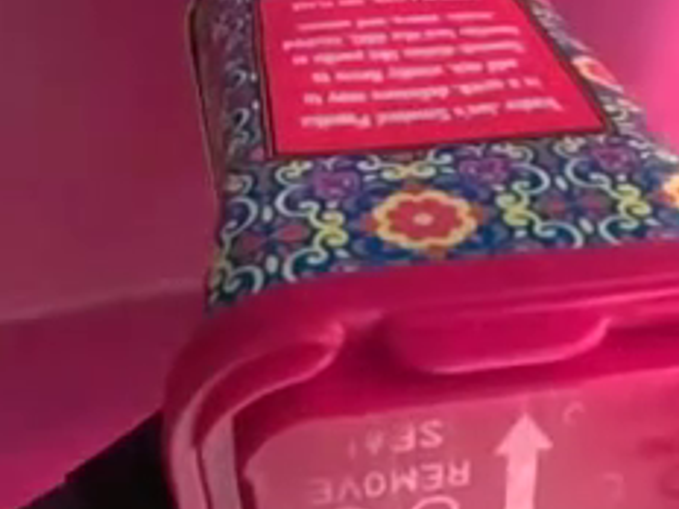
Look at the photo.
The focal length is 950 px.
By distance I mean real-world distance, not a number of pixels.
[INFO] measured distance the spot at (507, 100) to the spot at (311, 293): 3.0 cm
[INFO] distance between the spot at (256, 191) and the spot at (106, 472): 2.6 cm
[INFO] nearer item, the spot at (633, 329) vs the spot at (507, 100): The spot at (633, 329)
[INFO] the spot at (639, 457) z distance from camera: 6.4 cm
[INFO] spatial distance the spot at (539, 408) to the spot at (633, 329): 0.8 cm
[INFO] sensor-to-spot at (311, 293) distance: 6.1 cm
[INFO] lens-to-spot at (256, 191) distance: 7.2 cm
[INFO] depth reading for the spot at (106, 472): 7.7 cm
